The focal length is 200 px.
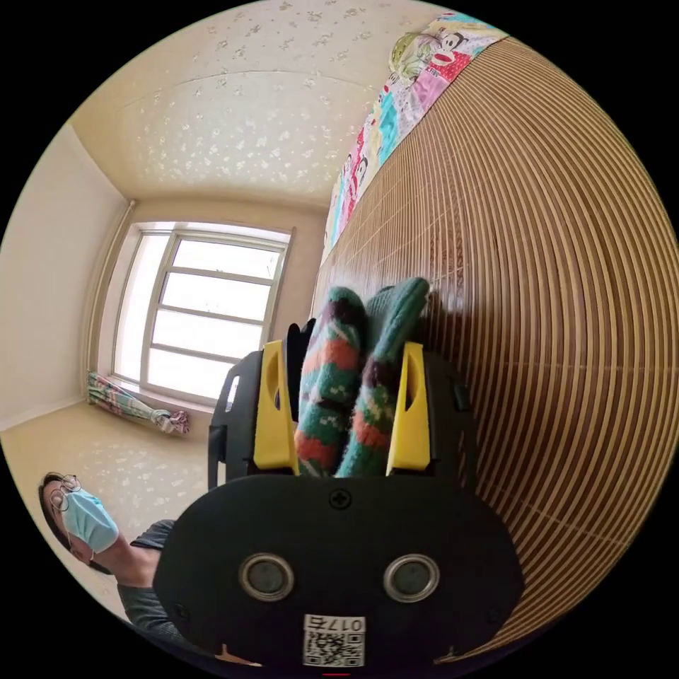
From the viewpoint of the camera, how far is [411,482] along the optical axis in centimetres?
4.7

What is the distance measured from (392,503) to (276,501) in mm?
31

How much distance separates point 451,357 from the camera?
18.0 centimetres

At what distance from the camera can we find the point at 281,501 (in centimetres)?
4.3

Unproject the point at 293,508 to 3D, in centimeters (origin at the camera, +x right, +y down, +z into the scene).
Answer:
(-1.2, 4.3, 4.1)

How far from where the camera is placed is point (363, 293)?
1.518ft

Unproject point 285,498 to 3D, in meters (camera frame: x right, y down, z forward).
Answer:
(-0.014, 0.042, 0.043)

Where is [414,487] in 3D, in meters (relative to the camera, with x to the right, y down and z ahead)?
(0.022, 0.040, 0.045)

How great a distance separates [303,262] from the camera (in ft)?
6.23

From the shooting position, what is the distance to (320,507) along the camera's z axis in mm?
42

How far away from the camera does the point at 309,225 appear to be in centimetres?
189.7

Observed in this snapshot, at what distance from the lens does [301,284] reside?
1.90 m

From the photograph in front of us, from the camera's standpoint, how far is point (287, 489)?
45mm
